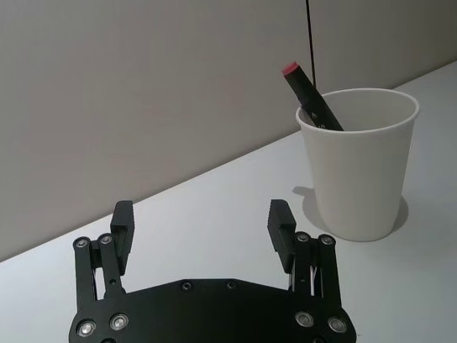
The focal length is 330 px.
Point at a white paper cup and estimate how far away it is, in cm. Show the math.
Position in the image: (357, 162)
Endpoints: (307, 152), (404, 171)
Size in pixels = √((404 − 307)² + (171 − 152)²) = 99 px
Physical size ≈ 7.2 cm
Depth = focal length × physical size ÷ size in pixels = 330 × 7.2 ÷ 99 = 24.0 cm
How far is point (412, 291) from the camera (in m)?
0.236
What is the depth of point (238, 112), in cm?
45.0
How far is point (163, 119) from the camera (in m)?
0.408
